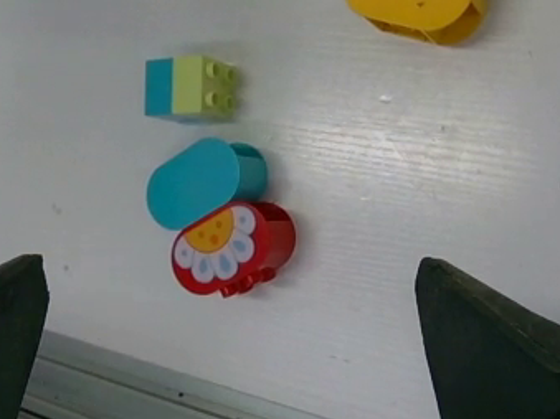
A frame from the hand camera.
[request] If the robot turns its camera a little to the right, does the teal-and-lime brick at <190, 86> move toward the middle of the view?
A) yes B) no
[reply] B
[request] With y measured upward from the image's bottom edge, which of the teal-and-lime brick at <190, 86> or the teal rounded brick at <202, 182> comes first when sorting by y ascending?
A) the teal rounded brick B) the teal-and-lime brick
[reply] A
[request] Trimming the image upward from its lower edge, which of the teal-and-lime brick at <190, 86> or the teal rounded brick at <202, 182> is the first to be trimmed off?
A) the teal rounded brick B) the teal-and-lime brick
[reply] A
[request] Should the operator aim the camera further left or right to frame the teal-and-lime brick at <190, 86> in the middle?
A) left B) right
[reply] A
